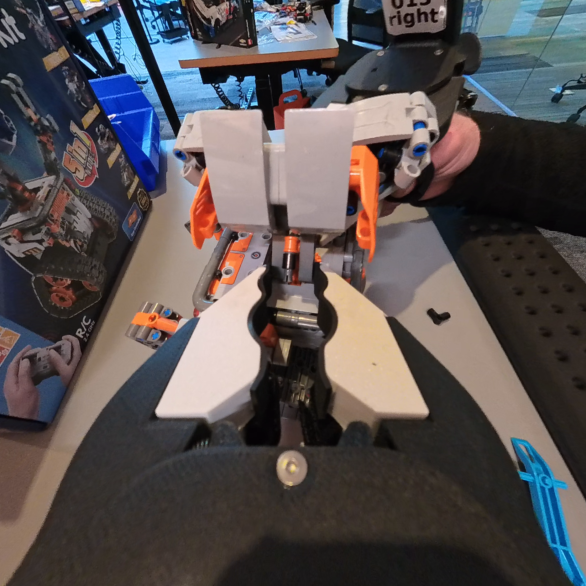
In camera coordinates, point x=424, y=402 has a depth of 6.5cm.
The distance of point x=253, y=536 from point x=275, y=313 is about 9.6cm.
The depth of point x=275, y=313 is 13.2cm.
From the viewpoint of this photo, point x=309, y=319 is 12.9cm away.
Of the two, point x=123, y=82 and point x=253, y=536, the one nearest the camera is point x=253, y=536.
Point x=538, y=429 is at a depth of 19.4cm.
